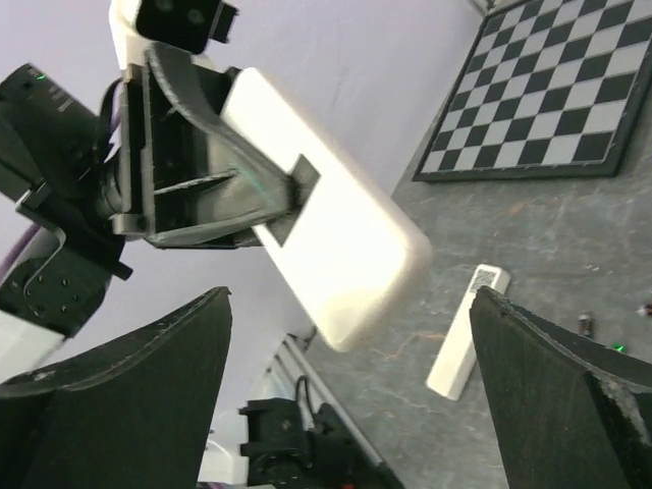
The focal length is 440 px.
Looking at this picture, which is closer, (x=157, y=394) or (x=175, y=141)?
(x=157, y=394)

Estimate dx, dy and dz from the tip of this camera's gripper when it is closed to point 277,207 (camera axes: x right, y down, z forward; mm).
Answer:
(-27, -32, 25)

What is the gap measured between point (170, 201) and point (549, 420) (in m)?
0.183

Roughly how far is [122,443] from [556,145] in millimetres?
506

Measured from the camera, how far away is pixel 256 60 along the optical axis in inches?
27.31

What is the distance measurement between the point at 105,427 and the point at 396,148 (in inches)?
31.23

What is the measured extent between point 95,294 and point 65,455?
0.278 m

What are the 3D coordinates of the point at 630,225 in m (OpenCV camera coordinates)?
(0.279, -0.017, 0.384)

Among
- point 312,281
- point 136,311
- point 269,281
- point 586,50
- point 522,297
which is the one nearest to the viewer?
point 312,281

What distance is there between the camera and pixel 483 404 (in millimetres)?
428

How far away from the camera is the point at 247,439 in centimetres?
46.4

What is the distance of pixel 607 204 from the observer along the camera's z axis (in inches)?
16.18

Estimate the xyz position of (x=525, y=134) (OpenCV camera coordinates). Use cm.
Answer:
(24.1, -13.2, 51.6)

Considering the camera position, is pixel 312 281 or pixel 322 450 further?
pixel 322 450

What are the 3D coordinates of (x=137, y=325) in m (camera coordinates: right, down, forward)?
(-0.300, 0.130, 0.722)

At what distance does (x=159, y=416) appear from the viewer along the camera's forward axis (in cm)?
9.7

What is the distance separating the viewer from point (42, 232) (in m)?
0.310

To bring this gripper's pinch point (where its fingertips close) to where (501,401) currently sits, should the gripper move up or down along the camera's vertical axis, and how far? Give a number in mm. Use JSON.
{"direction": "down", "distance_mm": 25}

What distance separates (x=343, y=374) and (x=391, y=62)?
54.0 cm

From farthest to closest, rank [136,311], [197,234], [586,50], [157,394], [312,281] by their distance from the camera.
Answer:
1. [136,311]
2. [586,50]
3. [197,234]
4. [312,281]
5. [157,394]

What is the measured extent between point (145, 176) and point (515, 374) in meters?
0.189

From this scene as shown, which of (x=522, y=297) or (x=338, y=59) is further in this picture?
(x=338, y=59)

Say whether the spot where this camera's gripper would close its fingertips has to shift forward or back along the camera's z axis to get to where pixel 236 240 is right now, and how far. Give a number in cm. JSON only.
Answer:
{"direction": "forward", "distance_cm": 8.5}

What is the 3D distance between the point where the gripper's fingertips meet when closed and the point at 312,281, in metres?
0.021

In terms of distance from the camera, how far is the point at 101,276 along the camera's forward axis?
0.314 meters

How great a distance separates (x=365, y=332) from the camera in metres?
0.151

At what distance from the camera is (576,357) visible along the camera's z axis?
0.084 m
